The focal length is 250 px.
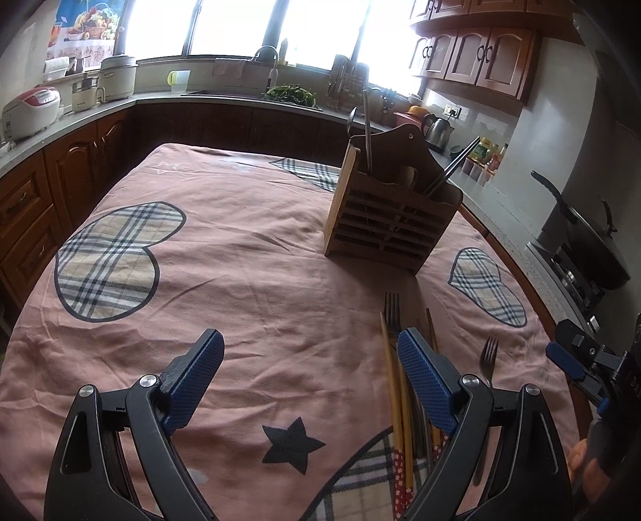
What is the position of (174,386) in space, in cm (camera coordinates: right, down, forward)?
(-4.5, 4.2, 6.7)

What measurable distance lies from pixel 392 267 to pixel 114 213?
0.399 metres

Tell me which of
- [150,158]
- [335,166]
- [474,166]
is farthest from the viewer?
[335,166]

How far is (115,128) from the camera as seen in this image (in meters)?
0.817

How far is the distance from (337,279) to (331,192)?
0.234 meters

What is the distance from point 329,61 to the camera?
140.8 cm

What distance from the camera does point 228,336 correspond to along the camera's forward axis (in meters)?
0.194

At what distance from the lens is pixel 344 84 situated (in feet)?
4.194

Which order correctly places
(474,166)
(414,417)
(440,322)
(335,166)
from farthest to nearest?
(335,166)
(474,166)
(440,322)
(414,417)

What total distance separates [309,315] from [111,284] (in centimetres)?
20.4

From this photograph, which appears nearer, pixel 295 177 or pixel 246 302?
pixel 246 302

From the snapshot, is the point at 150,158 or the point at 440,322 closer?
the point at 440,322

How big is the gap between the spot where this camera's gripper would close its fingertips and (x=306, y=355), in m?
0.083

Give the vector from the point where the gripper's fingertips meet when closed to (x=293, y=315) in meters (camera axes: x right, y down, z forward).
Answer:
(-0.014, 0.014, 0.099)

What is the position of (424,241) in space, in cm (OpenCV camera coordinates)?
(15.0, -2.8, 29.5)

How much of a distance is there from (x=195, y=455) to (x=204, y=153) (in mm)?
545

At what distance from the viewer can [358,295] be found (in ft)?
0.888

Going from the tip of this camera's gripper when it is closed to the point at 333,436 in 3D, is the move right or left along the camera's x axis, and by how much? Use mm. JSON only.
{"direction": "right", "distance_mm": 19}

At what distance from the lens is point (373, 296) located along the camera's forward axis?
27.6cm

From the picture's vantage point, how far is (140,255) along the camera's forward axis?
22.7cm

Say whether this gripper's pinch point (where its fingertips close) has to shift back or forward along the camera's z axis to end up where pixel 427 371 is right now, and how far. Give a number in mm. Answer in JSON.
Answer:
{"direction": "back", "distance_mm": 50}

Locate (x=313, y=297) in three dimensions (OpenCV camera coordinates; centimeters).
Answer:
(0.6, 3.5, 25.3)

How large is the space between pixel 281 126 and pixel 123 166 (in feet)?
2.985

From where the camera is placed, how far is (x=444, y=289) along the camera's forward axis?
321 millimetres

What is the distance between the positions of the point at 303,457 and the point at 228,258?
207 mm

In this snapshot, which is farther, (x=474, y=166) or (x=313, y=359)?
(x=474, y=166)

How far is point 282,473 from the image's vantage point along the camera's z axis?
0.122m
